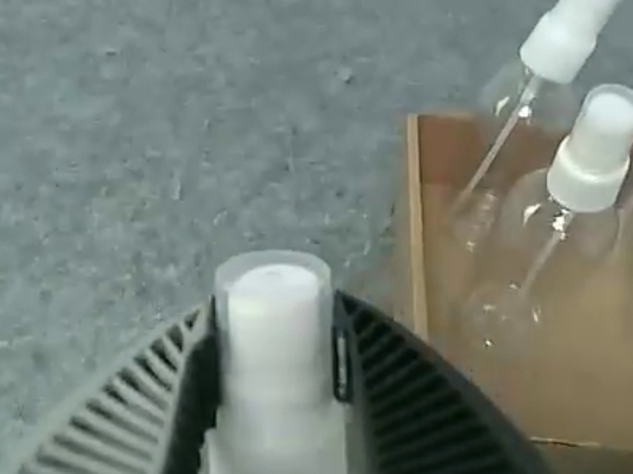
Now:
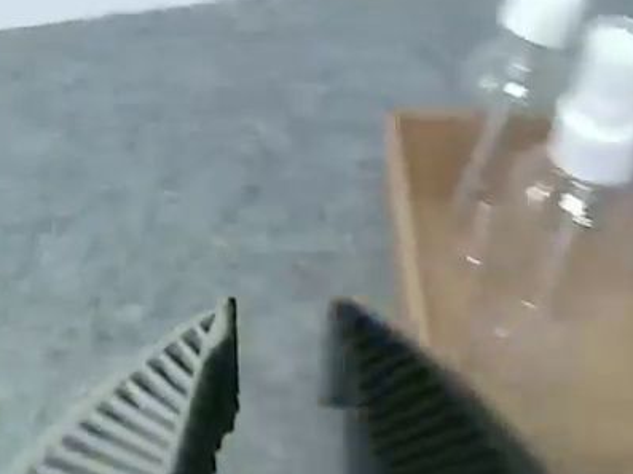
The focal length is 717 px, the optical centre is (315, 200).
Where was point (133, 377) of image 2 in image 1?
on the gripper
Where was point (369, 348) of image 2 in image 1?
on the gripper
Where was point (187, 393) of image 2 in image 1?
on the gripper
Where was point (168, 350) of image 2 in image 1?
on the gripper
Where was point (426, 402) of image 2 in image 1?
on the gripper
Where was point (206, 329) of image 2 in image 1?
on the gripper
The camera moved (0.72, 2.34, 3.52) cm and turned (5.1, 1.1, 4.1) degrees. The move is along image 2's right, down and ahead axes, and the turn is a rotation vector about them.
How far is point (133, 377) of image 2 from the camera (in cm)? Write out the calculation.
Same point in image 1: it moves with the camera, so can't triangulate
Estimated depth ≈ 10.4 cm
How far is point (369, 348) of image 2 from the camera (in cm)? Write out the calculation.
Same point in image 1: it moves with the camera, so can't triangulate
Estimated depth ≈ 11.3 cm
